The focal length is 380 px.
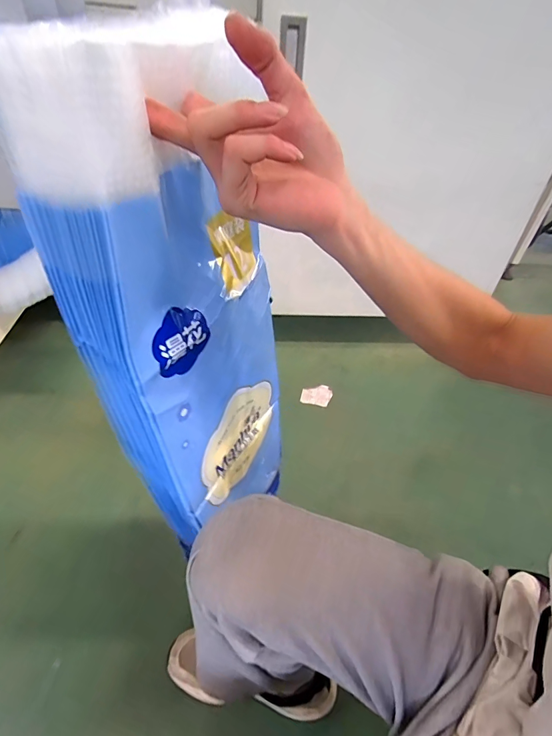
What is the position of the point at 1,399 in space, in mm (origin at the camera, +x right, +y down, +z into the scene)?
(-827, 95, 1120)

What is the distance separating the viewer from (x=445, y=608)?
375 mm

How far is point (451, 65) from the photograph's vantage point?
26.66 inches

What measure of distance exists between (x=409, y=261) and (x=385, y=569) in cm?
28.2

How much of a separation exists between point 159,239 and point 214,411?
0.642 feet

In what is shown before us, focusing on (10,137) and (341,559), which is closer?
(10,137)

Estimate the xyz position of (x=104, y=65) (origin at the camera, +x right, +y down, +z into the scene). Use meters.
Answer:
(-0.077, -0.136, 0.169)

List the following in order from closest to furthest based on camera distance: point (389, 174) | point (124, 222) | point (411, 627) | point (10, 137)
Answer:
point (10, 137) < point (124, 222) < point (411, 627) < point (389, 174)

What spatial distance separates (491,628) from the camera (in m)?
0.387

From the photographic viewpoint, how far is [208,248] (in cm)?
32.7

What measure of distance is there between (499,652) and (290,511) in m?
0.256

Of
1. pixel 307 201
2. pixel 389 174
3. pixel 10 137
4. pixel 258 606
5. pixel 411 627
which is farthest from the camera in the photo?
pixel 389 174

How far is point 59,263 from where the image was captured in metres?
0.240

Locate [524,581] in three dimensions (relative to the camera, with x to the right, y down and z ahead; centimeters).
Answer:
(28.3, 24.4, 42.8)

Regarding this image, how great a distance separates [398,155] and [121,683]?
1.420 meters

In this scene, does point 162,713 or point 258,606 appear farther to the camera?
point 162,713

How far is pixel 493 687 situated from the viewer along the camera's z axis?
0.357 metres

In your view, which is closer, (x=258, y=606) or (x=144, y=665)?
(x=258, y=606)

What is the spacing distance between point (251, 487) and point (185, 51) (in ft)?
1.756

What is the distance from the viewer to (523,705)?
13.49 inches

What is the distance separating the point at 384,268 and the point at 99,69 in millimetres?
219

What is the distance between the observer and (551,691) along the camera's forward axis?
268mm

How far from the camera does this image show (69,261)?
23.8 centimetres
